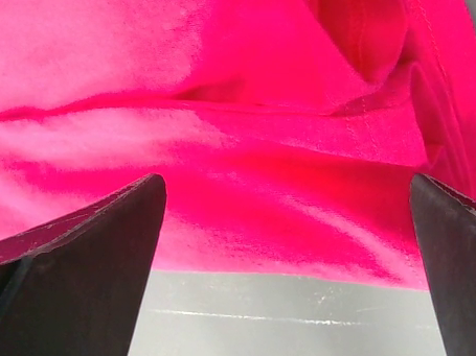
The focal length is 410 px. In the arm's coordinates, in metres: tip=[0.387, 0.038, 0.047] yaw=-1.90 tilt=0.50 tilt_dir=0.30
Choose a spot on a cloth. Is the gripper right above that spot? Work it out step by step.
Cloth: pixel (253, 39)
Spot straight below the gripper: (299, 161)
Error right in the image ~ -0.020 m
Error up in the image ~ 0.045 m
Image right, in the arm's axes = (cos(yaw), sin(yaw)) = (cos(-1.90), sin(-1.90)) = (-0.323, -0.946)
Image up, in the arm's axes = (-sin(yaw), cos(yaw)) = (0.946, -0.323)
Move = error right * image right + error up * image up = -0.020 * (-0.323, -0.946) + 0.045 * (0.946, -0.323) = (0.049, 0.004) m
Target = tip + move = (0.387, 0.038) + (0.049, 0.004) = (0.436, 0.042) m
Distance to move = sqrt(0.049**2 + 0.004**2) = 0.049 m
Lined up (within 0.02 m)? 0.049 >= 0.02, so no
